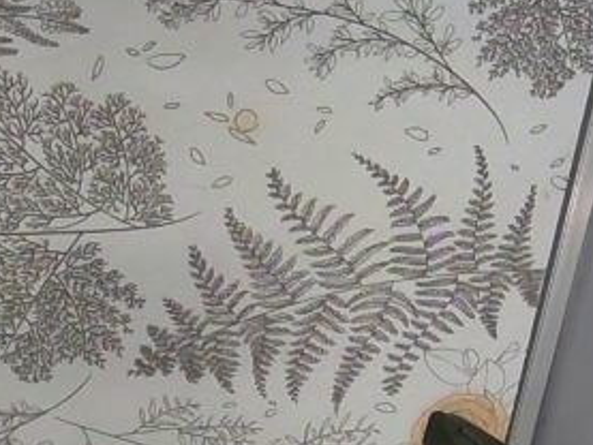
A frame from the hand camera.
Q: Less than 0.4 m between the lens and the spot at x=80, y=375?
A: yes
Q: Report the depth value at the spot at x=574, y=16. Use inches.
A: 11.5 in
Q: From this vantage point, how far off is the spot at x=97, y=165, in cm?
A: 26.9 cm
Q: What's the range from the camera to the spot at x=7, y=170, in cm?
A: 26.2 cm
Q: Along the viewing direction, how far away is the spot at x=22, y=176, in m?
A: 0.264 m
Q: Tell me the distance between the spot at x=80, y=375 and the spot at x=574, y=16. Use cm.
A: 20.6 cm
